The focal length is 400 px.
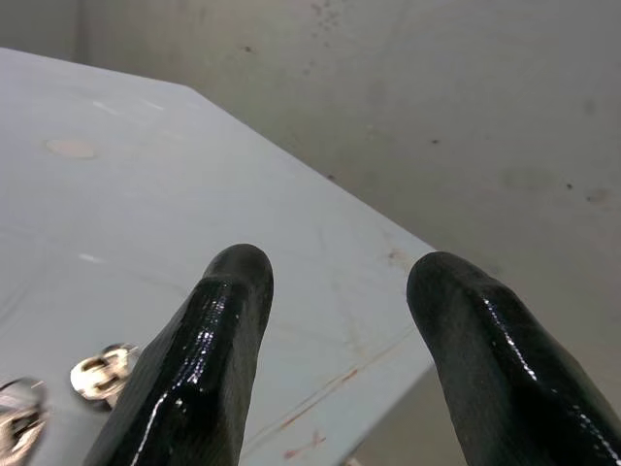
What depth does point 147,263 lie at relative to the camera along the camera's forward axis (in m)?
0.297

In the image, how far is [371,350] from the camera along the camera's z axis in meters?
0.304

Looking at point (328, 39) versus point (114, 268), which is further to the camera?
point (328, 39)

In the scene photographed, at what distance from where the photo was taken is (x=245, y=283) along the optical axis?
2.99 inches

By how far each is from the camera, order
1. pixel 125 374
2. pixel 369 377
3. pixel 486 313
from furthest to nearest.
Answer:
pixel 369 377, pixel 125 374, pixel 486 313

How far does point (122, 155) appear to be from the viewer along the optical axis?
0.439 m

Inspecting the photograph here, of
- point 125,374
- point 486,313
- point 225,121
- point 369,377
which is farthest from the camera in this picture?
point 225,121

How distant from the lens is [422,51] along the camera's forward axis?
801mm

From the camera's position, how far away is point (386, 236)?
52.3 cm

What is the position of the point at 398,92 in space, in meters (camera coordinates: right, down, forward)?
(0.177, -0.300, 0.819)

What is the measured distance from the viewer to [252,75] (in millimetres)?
983

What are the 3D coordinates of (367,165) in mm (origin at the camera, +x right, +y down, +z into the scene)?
(117, -152, 859)

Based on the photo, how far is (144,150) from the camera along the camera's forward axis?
474 millimetres

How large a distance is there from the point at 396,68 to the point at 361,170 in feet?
0.735

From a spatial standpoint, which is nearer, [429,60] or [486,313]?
[486,313]

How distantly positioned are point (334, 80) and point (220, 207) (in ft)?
1.862

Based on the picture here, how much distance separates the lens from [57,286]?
24.5 centimetres

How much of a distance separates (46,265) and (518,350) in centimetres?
28.7

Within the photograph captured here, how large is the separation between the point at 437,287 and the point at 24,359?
0.212m

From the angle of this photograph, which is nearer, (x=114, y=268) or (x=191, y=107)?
(x=114, y=268)

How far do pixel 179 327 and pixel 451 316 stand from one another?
54 mm

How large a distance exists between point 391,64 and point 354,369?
0.718 meters

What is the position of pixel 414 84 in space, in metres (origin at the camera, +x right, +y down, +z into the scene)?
(0.210, -0.313, 0.810)
